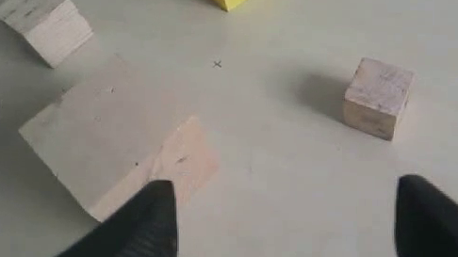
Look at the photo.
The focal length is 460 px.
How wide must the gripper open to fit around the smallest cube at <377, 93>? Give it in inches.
The smallest cube at <377, 93>: about 1.6in.
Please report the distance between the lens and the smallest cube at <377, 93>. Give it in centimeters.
32.1cm from the camera.
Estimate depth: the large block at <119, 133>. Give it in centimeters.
28.0cm or so.
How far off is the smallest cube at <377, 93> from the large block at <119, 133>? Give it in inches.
Around 6.7in.
